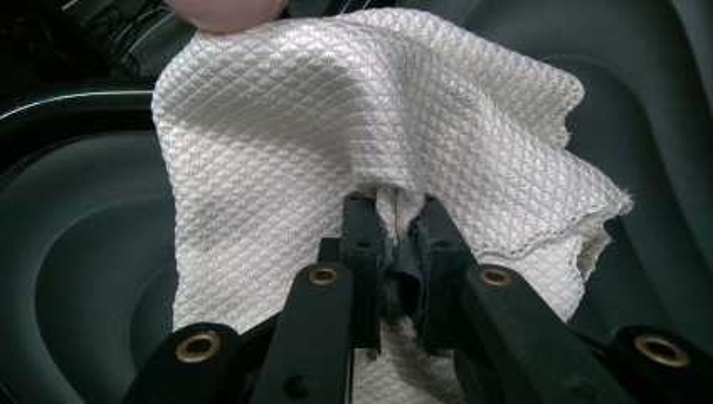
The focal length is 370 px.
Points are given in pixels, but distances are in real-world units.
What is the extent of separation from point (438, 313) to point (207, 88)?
91mm

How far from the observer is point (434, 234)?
0.08 m

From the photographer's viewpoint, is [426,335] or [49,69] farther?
[49,69]

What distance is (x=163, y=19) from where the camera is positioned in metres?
1.53

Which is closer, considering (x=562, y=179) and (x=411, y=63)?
(x=411, y=63)

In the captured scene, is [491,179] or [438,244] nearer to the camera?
[438,244]

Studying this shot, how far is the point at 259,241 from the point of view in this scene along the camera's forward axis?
12.9cm

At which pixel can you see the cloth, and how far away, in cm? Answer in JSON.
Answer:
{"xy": [362, 118], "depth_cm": 9.8}

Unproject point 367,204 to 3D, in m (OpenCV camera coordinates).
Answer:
(0.003, 0.001, 0.106)

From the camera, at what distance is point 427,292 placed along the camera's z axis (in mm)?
79

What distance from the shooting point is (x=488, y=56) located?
0.458 feet

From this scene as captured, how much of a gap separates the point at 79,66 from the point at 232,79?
66.93 inches

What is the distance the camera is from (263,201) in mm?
127

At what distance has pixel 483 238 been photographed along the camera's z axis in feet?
0.41

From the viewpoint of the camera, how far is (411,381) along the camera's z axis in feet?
0.30

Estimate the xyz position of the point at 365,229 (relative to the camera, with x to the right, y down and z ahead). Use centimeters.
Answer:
(0.2, 0.7, 8.9)

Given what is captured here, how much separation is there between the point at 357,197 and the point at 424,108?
36mm

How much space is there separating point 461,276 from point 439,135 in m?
0.06
